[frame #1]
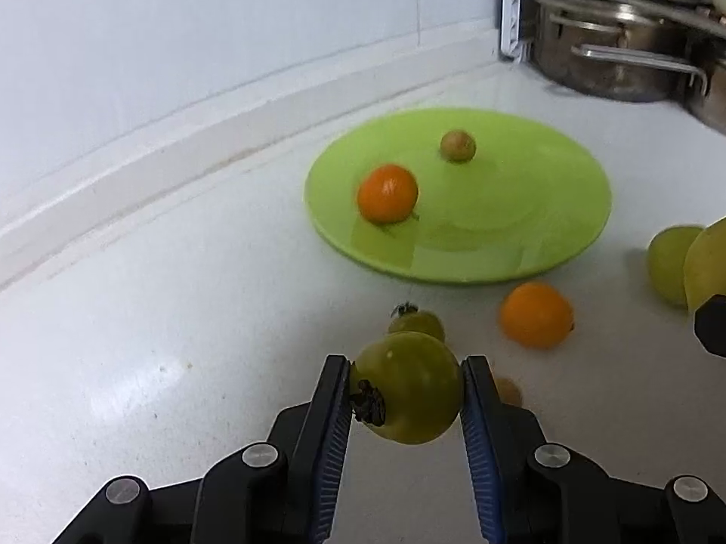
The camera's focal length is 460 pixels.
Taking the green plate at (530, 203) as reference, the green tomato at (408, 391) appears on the left side in the photo.
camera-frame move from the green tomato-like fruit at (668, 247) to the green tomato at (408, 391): 147 mm to the left, 33 mm down and 130 mm back
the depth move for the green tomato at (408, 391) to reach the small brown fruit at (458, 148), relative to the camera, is farther
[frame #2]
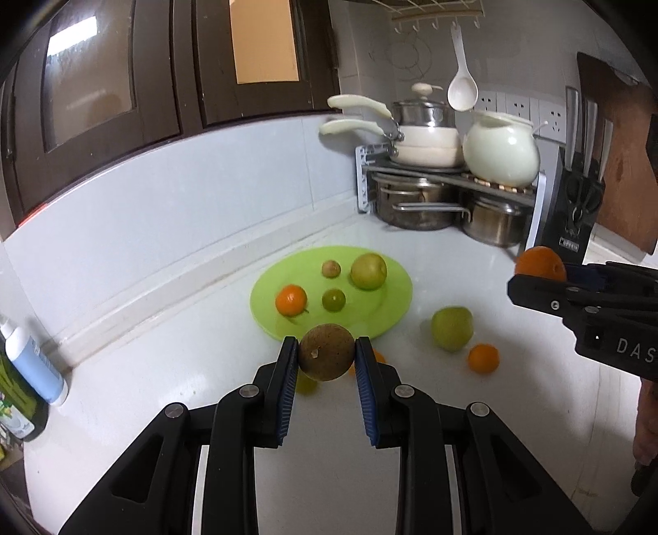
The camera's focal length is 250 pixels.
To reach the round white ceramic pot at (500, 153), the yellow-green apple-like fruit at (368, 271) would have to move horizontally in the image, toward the right.
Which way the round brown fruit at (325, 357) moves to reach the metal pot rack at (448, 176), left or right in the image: right.
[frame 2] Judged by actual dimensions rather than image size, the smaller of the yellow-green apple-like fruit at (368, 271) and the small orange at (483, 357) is the small orange.
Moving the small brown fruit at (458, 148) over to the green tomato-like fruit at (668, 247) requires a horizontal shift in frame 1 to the right.
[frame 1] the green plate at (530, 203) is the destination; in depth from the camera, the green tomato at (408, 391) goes farther
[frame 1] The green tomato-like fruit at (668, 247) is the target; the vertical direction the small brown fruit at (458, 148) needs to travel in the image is down.
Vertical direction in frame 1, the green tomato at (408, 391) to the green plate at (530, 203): up.
